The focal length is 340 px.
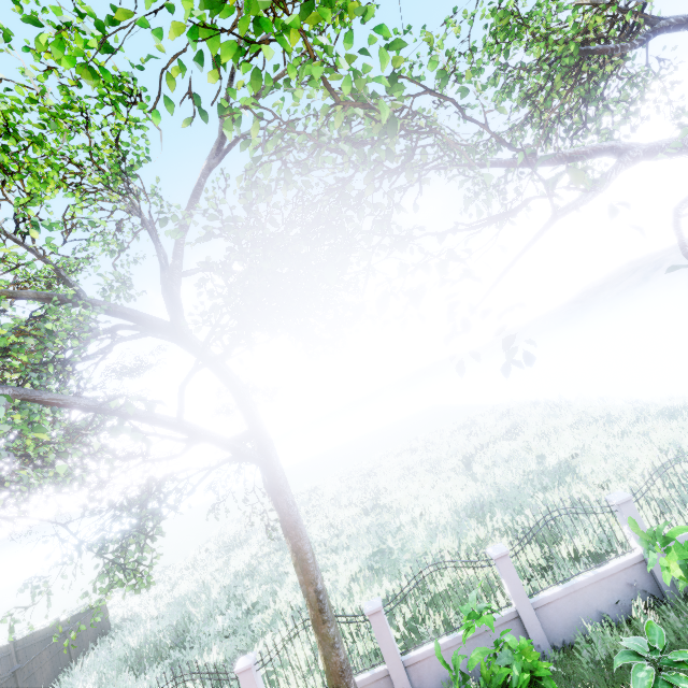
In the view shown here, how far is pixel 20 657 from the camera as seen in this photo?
19.8 m

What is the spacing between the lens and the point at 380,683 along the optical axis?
8.00 meters

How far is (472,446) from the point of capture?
26.7 m

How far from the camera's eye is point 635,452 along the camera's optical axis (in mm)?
14555

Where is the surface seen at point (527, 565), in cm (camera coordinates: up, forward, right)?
(-678, 1050, 559)

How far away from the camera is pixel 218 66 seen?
341cm

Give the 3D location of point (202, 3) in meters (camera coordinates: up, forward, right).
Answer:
(1.83, 1.85, -0.76)

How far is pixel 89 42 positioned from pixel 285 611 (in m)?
18.5

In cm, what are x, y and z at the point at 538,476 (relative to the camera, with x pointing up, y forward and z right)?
(-627, 1625, 917)

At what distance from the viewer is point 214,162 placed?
789cm

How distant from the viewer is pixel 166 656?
47.6 feet

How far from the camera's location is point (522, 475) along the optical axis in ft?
57.6

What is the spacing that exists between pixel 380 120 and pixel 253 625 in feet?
58.4

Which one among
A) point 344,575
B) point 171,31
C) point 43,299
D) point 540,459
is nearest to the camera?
point 171,31

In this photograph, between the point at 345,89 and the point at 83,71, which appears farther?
the point at 83,71

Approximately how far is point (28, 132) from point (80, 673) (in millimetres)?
22744

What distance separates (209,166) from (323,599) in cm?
991

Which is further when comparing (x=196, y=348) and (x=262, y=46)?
(x=196, y=348)

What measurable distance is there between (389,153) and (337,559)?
18.4 m

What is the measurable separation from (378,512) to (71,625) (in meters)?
19.0

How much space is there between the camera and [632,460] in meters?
14.2

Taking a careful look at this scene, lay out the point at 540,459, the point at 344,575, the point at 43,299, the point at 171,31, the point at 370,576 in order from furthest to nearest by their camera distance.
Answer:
the point at 540,459, the point at 344,575, the point at 370,576, the point at 43,299, the point at 171,31
